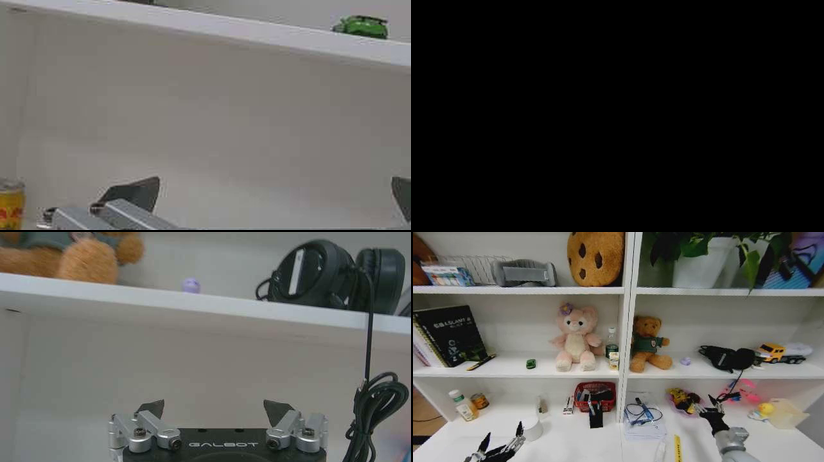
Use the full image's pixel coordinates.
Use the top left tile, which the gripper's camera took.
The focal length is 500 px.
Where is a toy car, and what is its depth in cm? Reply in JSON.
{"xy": [362, 27], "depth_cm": 44.3}
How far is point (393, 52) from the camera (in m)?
0.39
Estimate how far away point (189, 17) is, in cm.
45.1
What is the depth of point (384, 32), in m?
0.45
